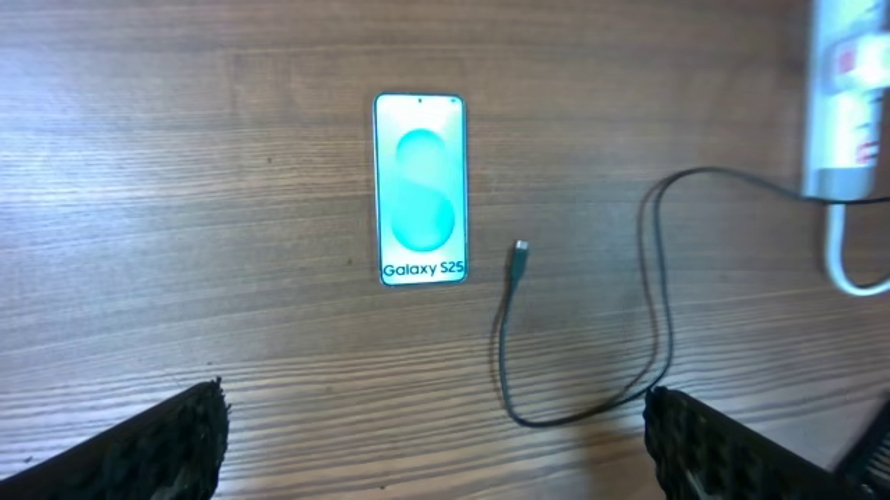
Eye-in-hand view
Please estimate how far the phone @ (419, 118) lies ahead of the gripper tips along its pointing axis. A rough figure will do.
around 0.28 meters
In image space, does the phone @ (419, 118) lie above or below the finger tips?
above
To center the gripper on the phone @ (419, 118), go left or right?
left
